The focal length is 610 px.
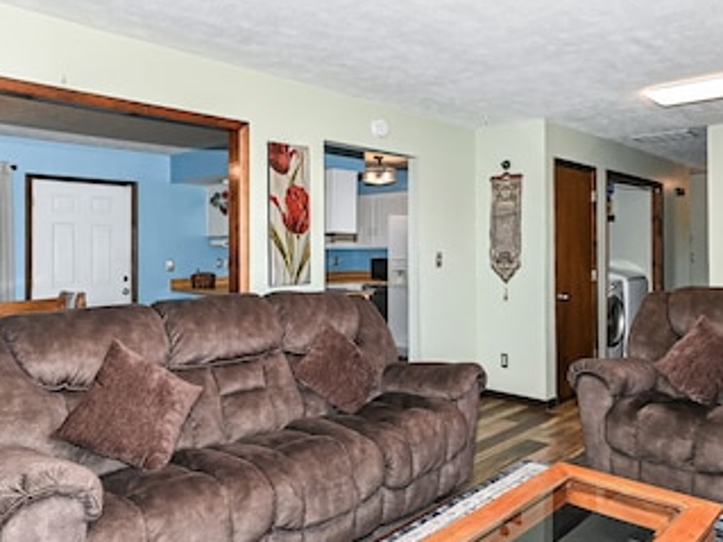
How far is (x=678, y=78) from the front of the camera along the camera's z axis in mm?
3638

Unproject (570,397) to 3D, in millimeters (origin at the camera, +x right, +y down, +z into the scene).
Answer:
(1910, 1148, 5301)

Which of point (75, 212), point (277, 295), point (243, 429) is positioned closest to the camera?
point (243, 429)

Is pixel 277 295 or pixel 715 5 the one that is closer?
pixel 715 5

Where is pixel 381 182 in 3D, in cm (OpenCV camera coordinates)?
(27, -98, 671)

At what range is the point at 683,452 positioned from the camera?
2.85 m

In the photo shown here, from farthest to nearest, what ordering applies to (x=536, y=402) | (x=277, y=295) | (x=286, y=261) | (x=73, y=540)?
(x=536, y=402), (x=286, y=261), (x=277, y=295), (x=73, y=540)

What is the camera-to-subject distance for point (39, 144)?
252 inches

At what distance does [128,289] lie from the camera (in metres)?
6.91

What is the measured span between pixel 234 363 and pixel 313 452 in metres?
0.73

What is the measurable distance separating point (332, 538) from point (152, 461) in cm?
79

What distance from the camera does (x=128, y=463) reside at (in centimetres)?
256

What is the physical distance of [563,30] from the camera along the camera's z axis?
294 centimetres

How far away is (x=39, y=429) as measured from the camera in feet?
8.32

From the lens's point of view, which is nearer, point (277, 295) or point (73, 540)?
point (73, 540)

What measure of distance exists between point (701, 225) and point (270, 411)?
7.44 meters

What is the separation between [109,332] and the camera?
113 inches

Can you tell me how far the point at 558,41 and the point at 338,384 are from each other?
7.08 feet

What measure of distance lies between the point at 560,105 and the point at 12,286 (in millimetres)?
5213

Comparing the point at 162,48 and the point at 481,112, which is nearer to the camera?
the point at 162,48

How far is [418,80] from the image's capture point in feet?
13.0

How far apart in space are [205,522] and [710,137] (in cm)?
511

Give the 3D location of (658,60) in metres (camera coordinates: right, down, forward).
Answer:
(1.75, -1.24, 3.31)
